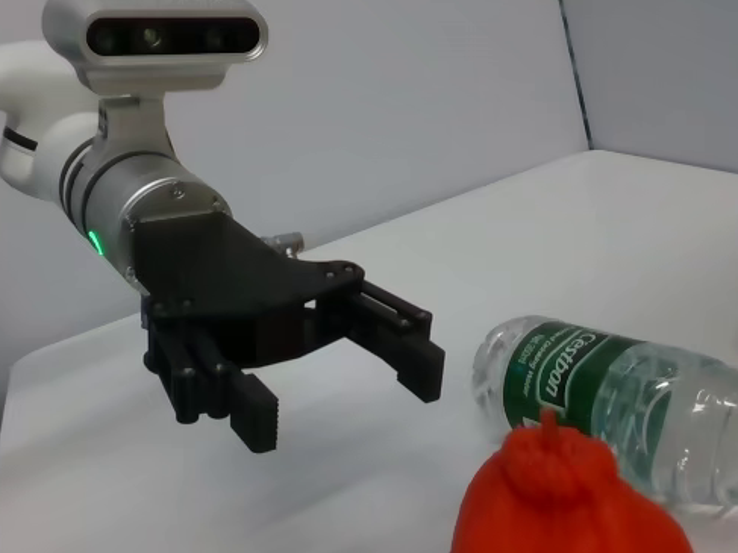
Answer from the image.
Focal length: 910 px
does the spot at pixel (135, 32) sit closer to the lens than the spot at pixel (596, 321) does
Answer:
Yes.
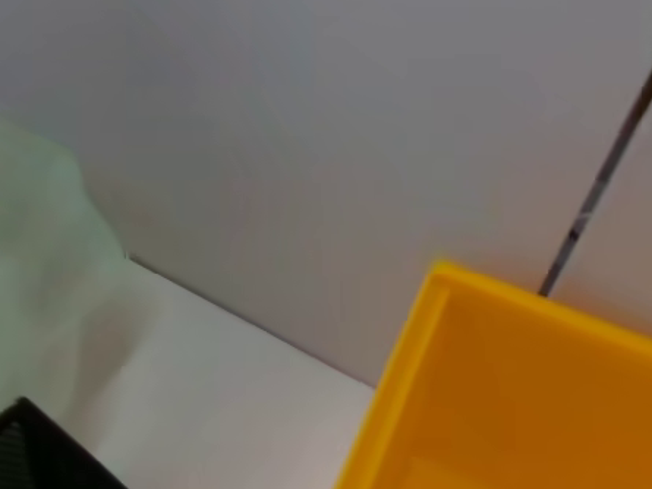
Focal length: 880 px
does the spot at pixel (100, 88) sit closer to the lens than the spot at pixel (594, 239) does
Answer:
No.
